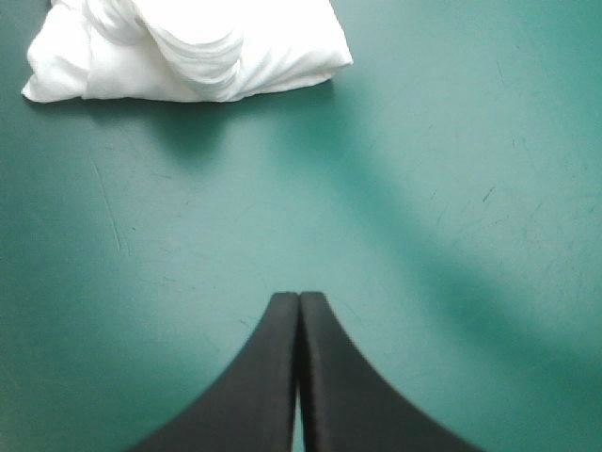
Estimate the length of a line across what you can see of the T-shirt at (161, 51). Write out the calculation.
Physical span ≈ 23.9 cm
Opposite edges: (27, 51), (349, 51)
Span in the image = 349 − 27 = 322 px
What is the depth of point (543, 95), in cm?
46.7
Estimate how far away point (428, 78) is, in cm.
43.9
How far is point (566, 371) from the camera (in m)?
0.37
